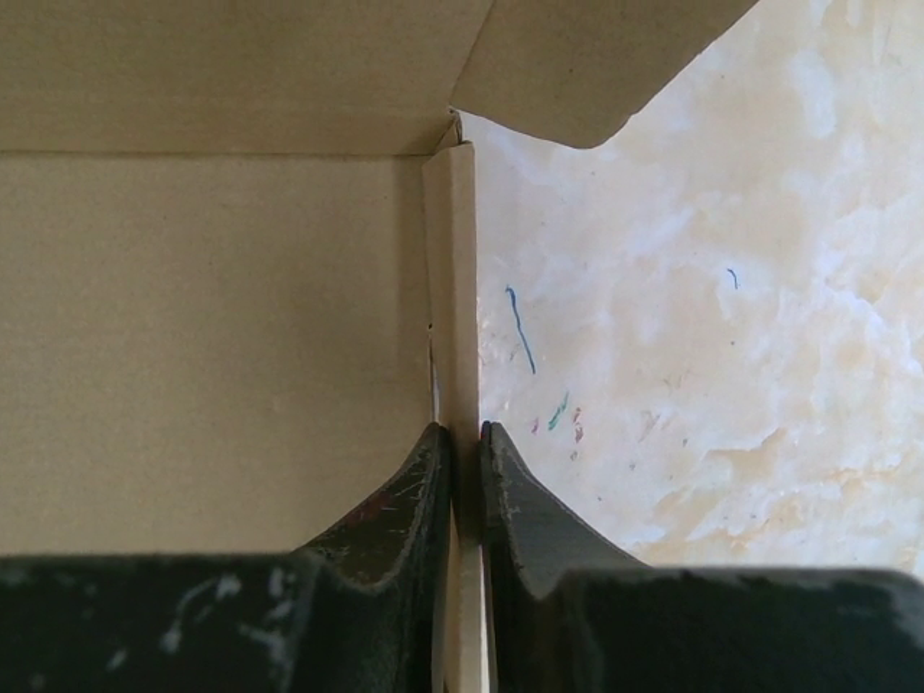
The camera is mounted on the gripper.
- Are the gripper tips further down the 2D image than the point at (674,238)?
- Yes.
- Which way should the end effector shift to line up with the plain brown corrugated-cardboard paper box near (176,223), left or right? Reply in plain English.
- To line up with the plain brown corrugated-cardboard paper box near (176,223), the gripper must shift left.
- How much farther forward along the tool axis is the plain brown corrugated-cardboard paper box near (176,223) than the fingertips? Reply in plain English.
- Looking down the gripper's axis, the fingertips are behind the plain brown corrugated-cardboard paper box near (176,223) by 2.8 centimetres.
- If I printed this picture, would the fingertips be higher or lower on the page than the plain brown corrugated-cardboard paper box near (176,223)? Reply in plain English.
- In the picture, the fingertips appear lower than the plain brown corrugated-cardboard paper box near (176,223).
